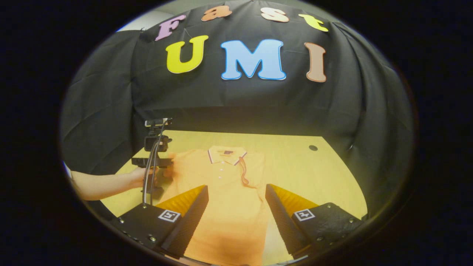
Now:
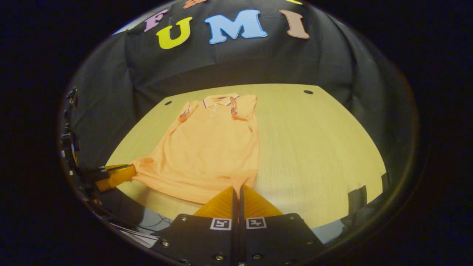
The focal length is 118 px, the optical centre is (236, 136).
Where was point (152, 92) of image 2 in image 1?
[151, 119]
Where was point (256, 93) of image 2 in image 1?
[263, 149]
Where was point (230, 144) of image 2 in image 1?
[240, 216]
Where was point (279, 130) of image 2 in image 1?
hidden
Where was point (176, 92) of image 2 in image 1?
[178, 127]
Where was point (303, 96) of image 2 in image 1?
[308, 154]
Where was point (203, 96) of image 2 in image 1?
[207, 143]
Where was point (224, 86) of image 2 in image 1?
[229, 131]
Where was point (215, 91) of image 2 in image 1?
[220, 137]
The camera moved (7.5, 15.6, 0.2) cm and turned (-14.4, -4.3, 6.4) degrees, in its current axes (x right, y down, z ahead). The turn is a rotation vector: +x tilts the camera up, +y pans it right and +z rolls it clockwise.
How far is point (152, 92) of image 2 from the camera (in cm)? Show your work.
Same point in image 1: (151, 119)
Lens distortion: too large to triangulate
Estimated depth ≈ 74.8 cm
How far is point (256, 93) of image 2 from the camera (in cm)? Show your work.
Same point in image 1: (263, 149)
Lens distortion: too large to triangulate
Estimated depth ≈ 55.6 cm
